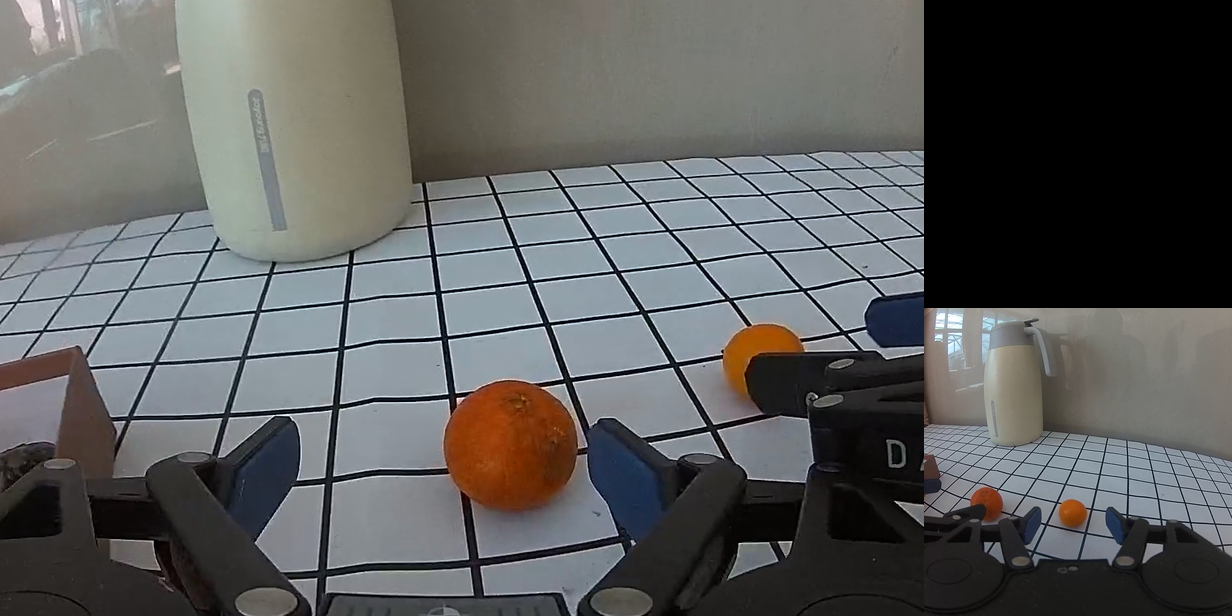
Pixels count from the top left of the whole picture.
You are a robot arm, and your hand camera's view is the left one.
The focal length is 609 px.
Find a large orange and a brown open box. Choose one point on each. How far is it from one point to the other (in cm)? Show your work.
Large orange: pixel (510, 444), depth ≈ 16.9 cm
Brown open box: pixel (82, 403), depth ≈ 18.7 cm
Offset in the image plane ≈ 14.9 cm
Depth offset = 18.7 - 16.9 = 1.8 cm
Straight-line distance = √(offset in the image plane² + depth offset²) = √(14.9² + 1.8²) = 15.0 cm
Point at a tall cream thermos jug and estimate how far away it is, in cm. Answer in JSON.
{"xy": [292, 46], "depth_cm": 28.5}
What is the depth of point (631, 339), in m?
0.256
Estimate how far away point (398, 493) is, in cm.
19.4
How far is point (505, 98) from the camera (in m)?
0.437
